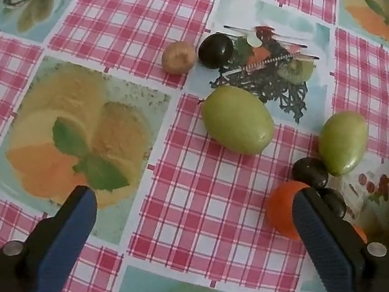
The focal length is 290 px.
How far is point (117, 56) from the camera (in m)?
0.228
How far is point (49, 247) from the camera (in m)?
0.068
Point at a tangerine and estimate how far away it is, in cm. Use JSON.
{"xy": [280, 208], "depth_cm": 16.7}
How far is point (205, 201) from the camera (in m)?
0.192
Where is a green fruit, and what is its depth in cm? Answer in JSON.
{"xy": [237, 119], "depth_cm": 18.2}
